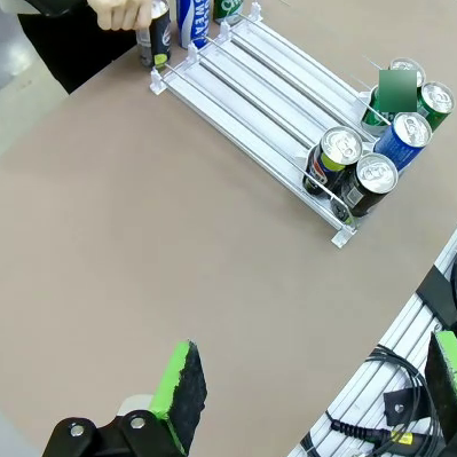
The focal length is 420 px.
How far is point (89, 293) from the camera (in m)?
0.493
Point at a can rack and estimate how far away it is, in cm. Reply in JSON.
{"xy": [272, 100], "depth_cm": 62.0}
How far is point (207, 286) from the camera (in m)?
0.524
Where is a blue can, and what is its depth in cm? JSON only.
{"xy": [407, 135], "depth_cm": 47.8}
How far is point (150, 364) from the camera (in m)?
0.481
